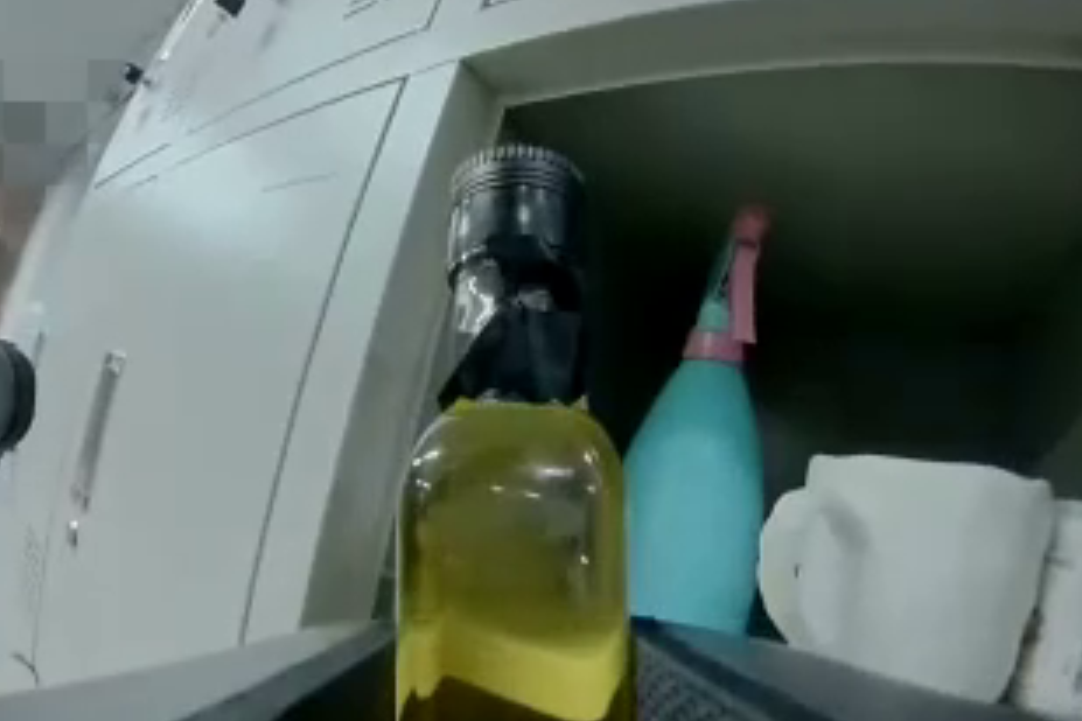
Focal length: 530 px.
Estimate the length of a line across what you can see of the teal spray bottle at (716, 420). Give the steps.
Physical size ≈ 5.2 cm
Opposite edges: (647, 419), (755, 422)
Size in pixels = √((755 - 647)² + (422 - 419)²) = 108 px
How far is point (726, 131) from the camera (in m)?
0.19
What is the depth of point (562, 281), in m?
0.11
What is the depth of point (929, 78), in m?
0.14
